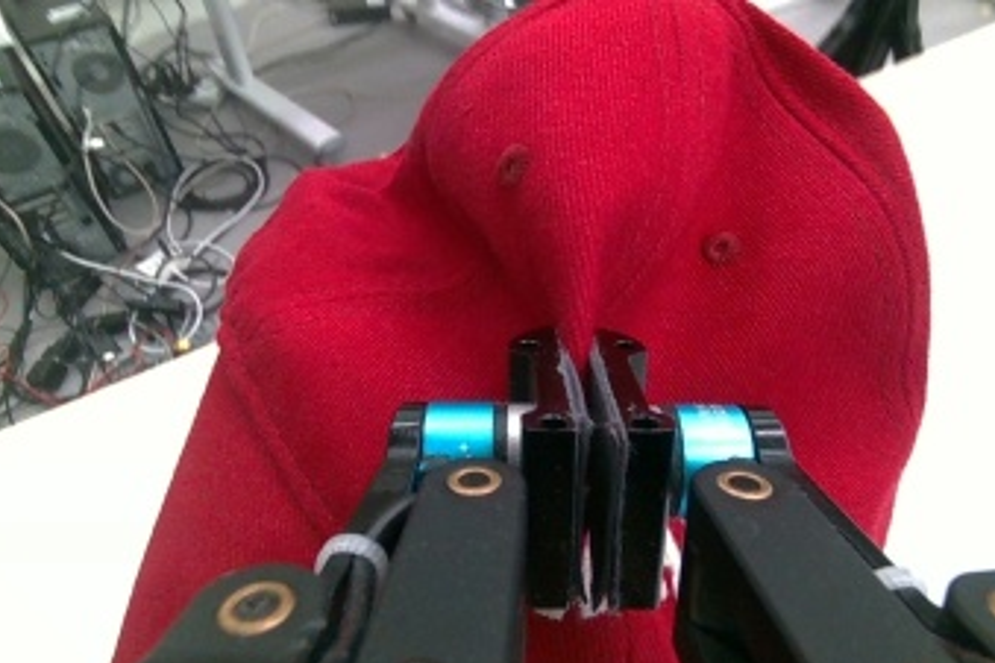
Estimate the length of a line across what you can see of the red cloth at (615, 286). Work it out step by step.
Physical size ~ 15.1 cm
Opposite edges: (219, 358), (918, 232)
Size in pixels = sqrt((918 - 219)**2 + (358 - 232)**2) = 710 px
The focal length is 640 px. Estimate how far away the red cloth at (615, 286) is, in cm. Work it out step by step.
Distance from the camera = focal length * physical size / size in pixels = 640 * 15.1 / 710 = 13.6 cm
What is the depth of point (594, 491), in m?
0.086
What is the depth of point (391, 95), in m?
1.586
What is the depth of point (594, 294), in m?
0.116
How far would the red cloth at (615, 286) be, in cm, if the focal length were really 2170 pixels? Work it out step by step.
Distance from the camera = focal length * physical size / size in pixels = 2170 * 15.1 / 710 = 46.2 cm
